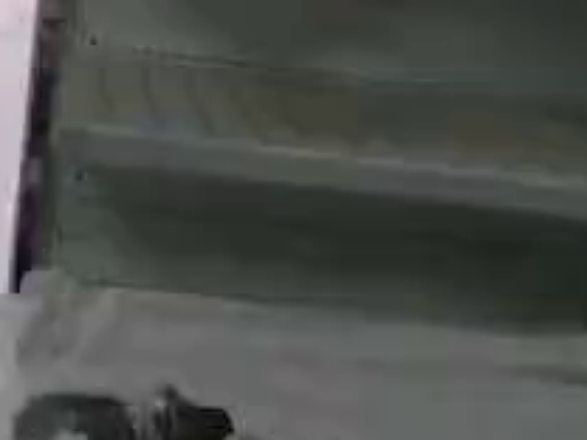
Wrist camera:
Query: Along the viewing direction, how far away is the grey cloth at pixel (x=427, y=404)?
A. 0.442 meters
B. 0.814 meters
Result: A.
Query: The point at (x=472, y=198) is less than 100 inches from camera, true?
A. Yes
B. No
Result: A.
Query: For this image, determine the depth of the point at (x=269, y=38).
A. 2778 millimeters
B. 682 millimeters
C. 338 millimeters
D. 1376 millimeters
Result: D.
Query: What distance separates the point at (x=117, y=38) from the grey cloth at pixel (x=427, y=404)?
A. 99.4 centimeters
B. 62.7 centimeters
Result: A.
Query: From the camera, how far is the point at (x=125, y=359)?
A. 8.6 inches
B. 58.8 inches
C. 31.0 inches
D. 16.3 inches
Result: D.
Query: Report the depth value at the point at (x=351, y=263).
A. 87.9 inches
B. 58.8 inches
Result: B.
